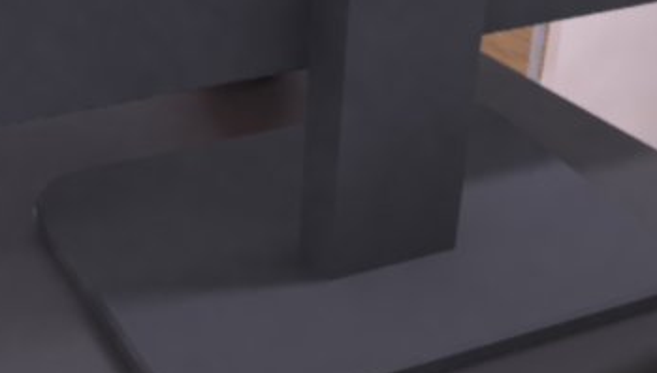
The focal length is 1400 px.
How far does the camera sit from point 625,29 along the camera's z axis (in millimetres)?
1418

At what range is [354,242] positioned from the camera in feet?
1.686

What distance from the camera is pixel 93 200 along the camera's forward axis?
0.557 meters

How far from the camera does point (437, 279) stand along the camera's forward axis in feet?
1.714

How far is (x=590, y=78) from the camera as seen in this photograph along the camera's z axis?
4.609ft
